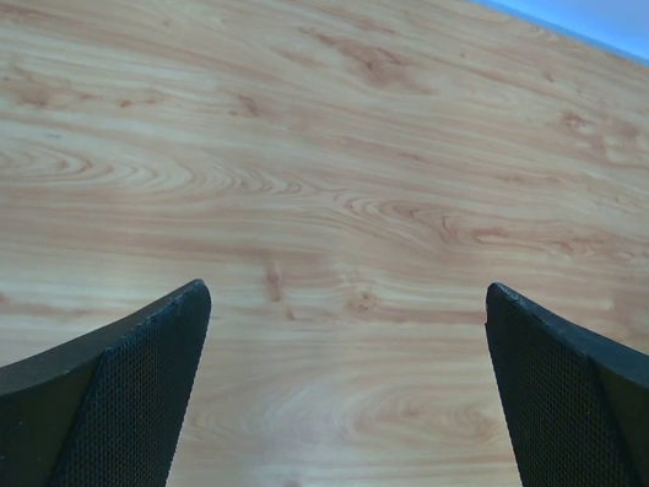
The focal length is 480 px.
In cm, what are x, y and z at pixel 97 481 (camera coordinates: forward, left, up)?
(8.7, 4.0, -4.2)

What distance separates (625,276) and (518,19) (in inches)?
15.35

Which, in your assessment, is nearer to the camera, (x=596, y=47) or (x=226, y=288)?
(x=226, y=288)

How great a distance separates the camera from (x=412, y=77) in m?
0.563

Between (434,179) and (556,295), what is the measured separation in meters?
0.201

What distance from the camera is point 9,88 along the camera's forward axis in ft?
1.323

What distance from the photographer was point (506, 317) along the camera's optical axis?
0.127 metres

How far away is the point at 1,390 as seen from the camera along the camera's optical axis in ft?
0.226

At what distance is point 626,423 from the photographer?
0.071 meters

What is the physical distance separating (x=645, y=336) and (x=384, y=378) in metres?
0.376

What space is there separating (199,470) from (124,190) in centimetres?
23.5

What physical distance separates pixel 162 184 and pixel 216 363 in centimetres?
16.2

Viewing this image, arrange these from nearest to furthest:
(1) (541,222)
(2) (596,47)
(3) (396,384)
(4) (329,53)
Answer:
(3) (396,384)
(4) (329,53)
(1) (541,222)
(2) (596,47)

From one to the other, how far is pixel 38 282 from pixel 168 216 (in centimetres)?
10.9

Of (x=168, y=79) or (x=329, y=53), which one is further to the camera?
(x=329, y=53)

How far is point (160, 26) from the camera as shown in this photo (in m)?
0.466

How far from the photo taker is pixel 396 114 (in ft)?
1.769

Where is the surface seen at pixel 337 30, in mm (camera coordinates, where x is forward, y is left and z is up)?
(543, -16, 246)

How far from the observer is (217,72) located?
0.474 meters

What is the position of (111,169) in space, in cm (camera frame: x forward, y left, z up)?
(41.5, 18.2, 6.3)

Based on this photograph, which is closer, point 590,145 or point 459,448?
point 459,448

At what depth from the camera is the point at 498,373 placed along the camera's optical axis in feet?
0.437

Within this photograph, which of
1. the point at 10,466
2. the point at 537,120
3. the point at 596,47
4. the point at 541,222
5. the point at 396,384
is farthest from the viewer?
the point at 596,47
